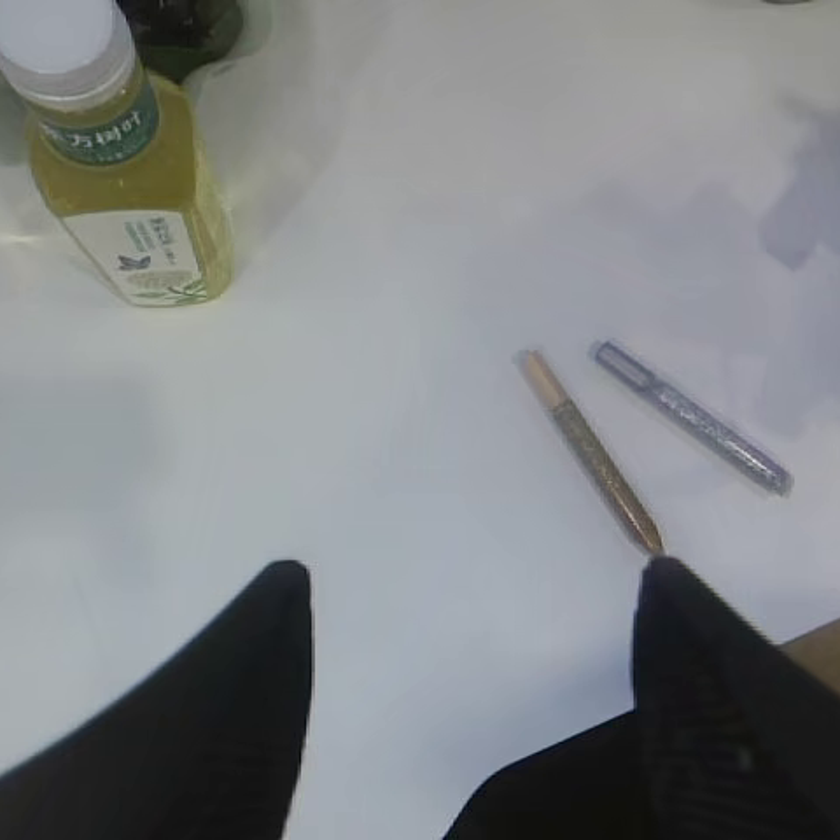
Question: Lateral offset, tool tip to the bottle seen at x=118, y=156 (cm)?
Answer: Left 12.4 centimetres.

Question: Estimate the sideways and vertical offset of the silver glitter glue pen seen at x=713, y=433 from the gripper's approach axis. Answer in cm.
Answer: Right 13.4 centimetres / down 11.7 centimetres.

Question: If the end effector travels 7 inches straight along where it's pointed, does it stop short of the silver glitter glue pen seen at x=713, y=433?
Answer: Yes.

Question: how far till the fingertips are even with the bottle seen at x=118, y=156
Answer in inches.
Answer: 8.4 inches.

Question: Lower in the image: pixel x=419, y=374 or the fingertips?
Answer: The fingertips.

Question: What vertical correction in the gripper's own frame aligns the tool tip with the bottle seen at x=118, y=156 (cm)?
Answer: Up 4.0 centimetres.

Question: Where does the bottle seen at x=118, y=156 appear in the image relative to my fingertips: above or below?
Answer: Above.

